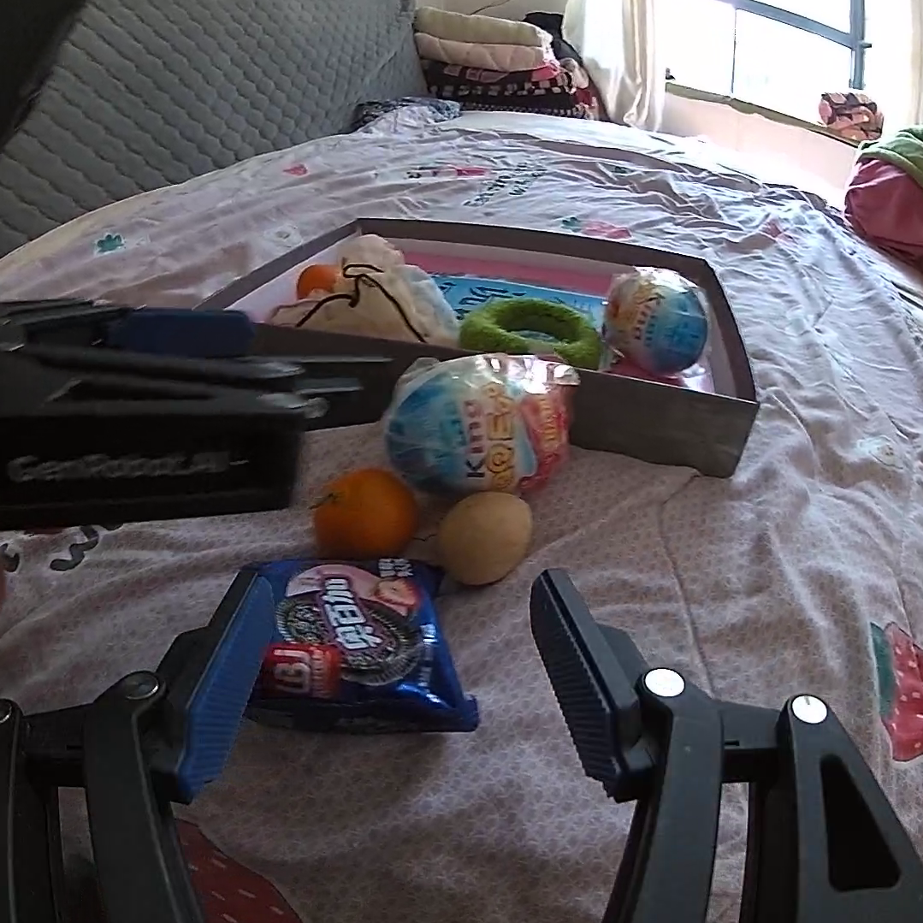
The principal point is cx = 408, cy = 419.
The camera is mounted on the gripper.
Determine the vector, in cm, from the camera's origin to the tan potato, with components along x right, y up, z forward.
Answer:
(2.6, -2.9, 16.5)
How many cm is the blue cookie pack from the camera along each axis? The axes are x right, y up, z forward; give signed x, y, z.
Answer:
(-1.3, -5.2, 13.1)
